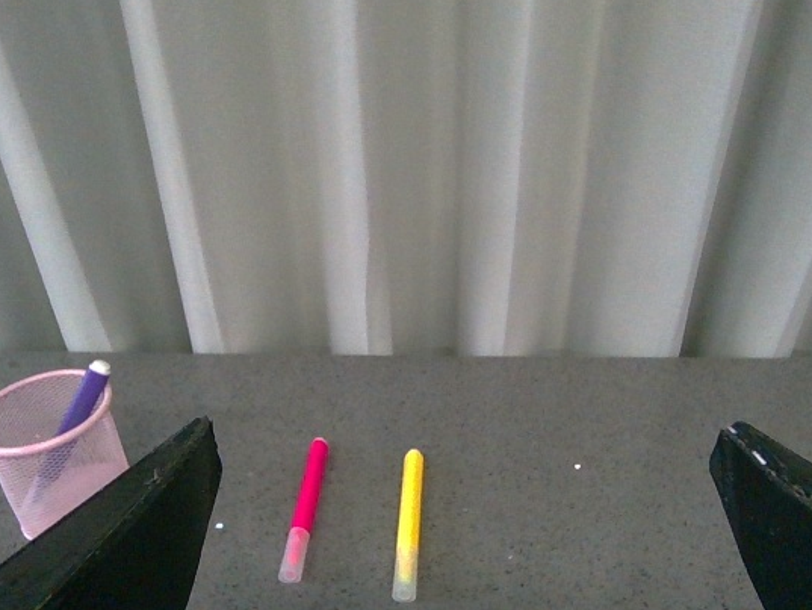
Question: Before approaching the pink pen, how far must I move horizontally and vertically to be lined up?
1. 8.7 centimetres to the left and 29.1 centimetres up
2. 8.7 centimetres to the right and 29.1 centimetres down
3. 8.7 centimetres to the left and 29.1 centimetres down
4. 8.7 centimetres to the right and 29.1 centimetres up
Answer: 3

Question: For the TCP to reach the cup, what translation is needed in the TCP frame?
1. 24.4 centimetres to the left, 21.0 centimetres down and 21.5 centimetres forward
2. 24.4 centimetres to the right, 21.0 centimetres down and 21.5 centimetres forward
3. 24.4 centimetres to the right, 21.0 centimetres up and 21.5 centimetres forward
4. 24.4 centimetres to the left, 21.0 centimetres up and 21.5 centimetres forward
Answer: 1

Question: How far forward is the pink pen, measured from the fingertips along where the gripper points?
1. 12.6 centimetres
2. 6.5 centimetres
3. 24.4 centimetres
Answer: 3

